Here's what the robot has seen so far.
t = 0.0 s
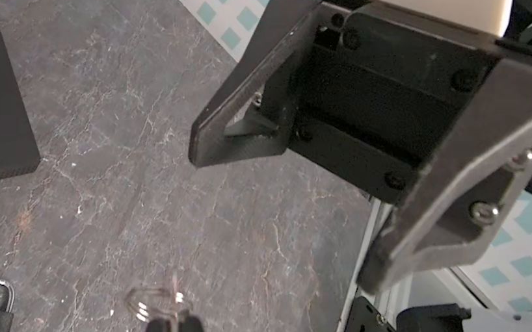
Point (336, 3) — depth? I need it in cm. 18.4 centimetres
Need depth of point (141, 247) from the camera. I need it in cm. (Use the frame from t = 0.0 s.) 44.8 centimetres
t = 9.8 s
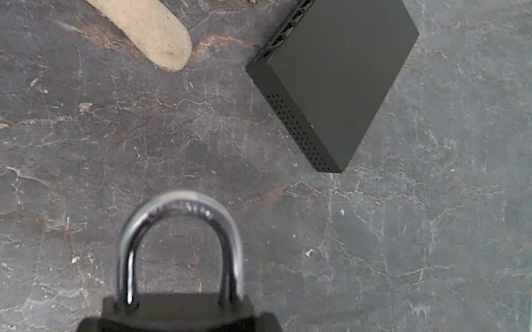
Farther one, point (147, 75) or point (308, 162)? point (308, 162)
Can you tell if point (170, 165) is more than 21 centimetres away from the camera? yes
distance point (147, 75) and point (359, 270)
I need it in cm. 23.8 centimetres
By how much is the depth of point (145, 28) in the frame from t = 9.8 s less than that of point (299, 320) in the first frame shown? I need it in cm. 29.8 centimetres
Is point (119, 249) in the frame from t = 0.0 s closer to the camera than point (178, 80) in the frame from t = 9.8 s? no
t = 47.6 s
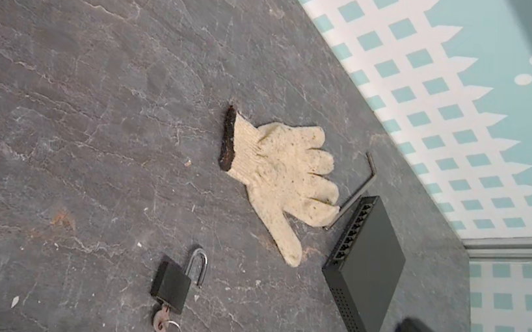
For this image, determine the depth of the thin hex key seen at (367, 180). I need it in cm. 71.3 centimetres
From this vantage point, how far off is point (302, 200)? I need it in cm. 55.8 centimetres
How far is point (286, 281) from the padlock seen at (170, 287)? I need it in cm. 17.7 centimetres
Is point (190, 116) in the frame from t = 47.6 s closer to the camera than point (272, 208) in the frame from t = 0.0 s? yes
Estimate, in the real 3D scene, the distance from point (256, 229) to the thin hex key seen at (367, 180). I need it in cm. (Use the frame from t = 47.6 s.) 27.8 centimetres
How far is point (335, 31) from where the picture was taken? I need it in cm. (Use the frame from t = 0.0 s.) 18.2 centimetres
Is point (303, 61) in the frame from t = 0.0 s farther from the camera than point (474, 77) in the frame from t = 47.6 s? no
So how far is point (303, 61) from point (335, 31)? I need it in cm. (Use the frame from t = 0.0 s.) 1.7 centimetres
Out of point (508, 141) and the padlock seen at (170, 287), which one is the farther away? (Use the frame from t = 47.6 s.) point (508, 141)
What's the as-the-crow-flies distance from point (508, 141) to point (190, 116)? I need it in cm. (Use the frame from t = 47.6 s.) 61.5 centimetres
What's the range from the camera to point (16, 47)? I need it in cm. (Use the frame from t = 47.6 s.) 28.7 centimetres
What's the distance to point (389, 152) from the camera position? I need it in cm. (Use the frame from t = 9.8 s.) 42.8 centimetres
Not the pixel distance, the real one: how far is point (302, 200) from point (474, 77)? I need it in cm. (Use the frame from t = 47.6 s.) 37.0 centimetres
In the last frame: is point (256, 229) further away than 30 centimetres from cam yes
